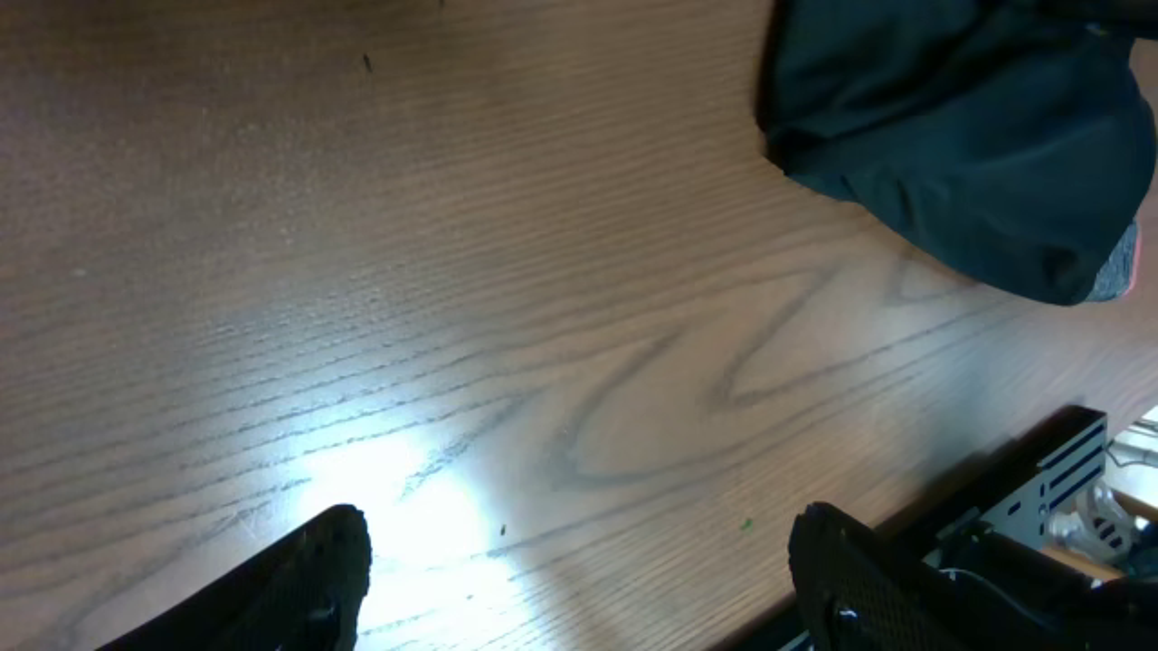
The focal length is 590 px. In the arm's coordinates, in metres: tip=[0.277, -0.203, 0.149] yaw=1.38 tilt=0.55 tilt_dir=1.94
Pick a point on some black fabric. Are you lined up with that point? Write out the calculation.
Black fabric: pixel (954, 111)
Going straight down, the gripper lands at: (397, 347)
Offset right in the picture ≈ 0.277 m
Offset up in the picture ≈ 0.109 m
Picture right, in the arm's axes = (cos(yaw), sin(yaw)) = (cos(1.38), sin(1.38)) = (0.190, 0.982)
Picture up, in the arm's axes = (-sin(yaw), cos(yaw)) = (-0.982, 0.190)
Move = offset right × picture right + offset up × picture up = 0.277 × (0.190, 0.982) + 0.109 × (-0.982, 0.190) = (-0.054, 0.293) m
New position = tip + move = (0.277, -0.203) + (-0.054, 0.293) = (0.223, 0.090) m
Distance to move = √((-0.054)² + 0.293²) = 0.298 m
Lined up (within 0.02 m)? 0.298 ≥ 0.02, so no
